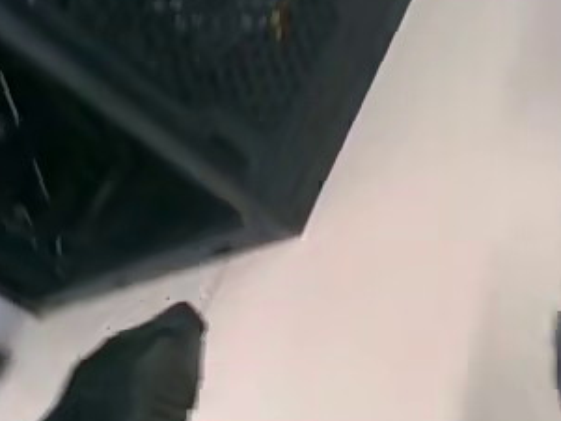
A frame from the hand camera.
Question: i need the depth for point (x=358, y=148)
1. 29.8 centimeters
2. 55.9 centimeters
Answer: 1

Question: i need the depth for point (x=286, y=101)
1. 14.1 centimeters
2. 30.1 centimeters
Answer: 2

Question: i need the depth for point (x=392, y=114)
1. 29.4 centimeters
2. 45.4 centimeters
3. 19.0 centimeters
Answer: 1

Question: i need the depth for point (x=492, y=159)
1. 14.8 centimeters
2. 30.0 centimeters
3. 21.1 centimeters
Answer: 3

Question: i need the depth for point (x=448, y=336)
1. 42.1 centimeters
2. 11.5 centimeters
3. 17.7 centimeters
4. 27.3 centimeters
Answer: 3

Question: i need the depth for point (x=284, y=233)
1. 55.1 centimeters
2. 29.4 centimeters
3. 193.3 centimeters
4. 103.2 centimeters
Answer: 2

